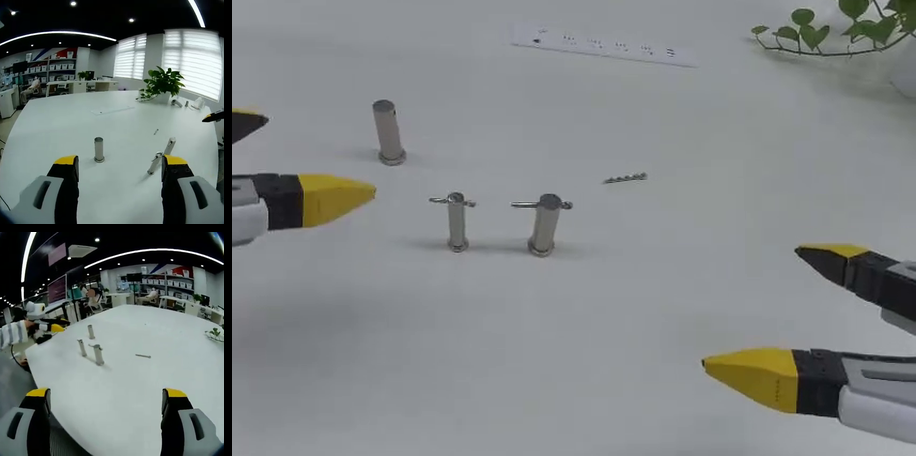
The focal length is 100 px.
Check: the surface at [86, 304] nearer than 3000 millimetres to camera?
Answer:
yes
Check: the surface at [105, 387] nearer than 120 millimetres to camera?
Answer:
no
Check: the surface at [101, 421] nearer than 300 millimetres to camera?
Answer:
yes
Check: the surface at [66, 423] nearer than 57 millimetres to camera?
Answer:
no
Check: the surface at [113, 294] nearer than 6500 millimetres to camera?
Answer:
yes
